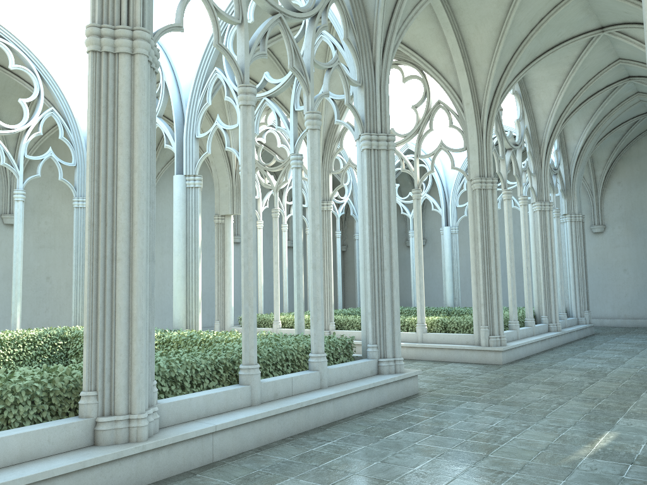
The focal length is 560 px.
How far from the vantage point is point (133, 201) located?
16.5 ft

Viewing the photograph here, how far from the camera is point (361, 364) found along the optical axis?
318 inches

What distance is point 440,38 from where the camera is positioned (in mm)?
12274

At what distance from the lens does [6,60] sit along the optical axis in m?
13.7

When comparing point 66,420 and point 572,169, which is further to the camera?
point 572,169

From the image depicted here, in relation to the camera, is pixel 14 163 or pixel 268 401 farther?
pixel 14 163

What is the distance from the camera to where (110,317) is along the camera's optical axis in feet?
16.1

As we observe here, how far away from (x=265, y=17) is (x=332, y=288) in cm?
694

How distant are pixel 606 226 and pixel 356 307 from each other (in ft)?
35.0

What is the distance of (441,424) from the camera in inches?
263

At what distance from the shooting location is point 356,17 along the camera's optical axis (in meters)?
8.78

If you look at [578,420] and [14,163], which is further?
[14,163]

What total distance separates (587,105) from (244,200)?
15272mm

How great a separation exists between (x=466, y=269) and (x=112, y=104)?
22.8m

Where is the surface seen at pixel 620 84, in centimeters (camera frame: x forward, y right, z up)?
(1668, 883, 469)

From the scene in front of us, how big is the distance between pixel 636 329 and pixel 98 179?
69.1ft

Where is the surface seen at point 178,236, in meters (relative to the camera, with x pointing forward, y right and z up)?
(11.37, -2.94, 0.12)

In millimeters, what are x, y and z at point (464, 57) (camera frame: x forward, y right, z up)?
(12212, 3078, 4042)

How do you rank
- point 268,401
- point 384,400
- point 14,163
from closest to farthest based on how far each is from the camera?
1. point 268,401
2. point 384,400
3. point 14,163

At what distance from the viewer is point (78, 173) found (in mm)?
13865

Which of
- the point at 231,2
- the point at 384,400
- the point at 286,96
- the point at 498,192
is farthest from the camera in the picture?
the point at 498,192

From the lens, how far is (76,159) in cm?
1387

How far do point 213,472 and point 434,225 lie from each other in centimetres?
2316
